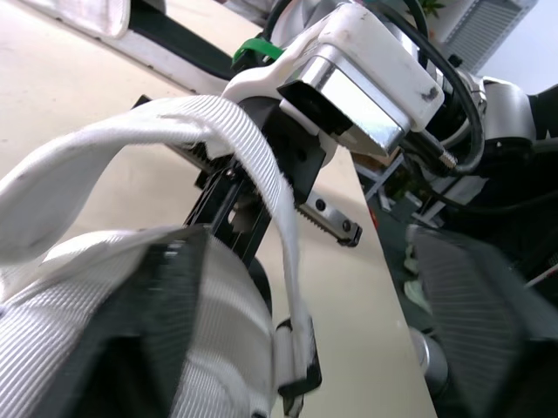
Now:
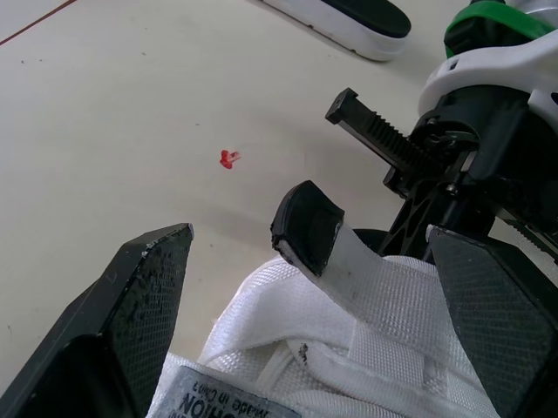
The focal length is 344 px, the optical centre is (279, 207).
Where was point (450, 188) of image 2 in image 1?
[229, 172]
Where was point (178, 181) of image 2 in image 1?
out of view
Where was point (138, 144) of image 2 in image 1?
out of view
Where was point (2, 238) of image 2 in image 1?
out of view
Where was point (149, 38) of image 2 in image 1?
out of view
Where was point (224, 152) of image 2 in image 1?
hidden
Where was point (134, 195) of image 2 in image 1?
out of view
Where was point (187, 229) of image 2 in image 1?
on the gripper
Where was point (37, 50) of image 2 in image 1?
out of view
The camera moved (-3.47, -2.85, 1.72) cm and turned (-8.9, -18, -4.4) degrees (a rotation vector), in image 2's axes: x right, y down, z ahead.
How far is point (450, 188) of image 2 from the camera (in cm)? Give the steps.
In image 1: (229, 172)
Lens distortion: small
With the camera's turn undone = (229, 172) rotated by (8.9, 18, 4.4) degrees = (343, 116)
Parallax in x = 343 − 450 = -107 px
Pixels from centre = 343 − 279 = 64 px
Depth = (focal length × move right − pixels from centre × move ahead) / parallax = (344 × (-3.47) − 64 × 1.72) / (-107) = (-1193.68 − 110.08) / (-107) = -1303.76 / (-107) = 12.2 cm
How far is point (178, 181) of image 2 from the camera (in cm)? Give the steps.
In image 1: out of view, so can't triangulate
Depth by eye ≈ 17.3 cm
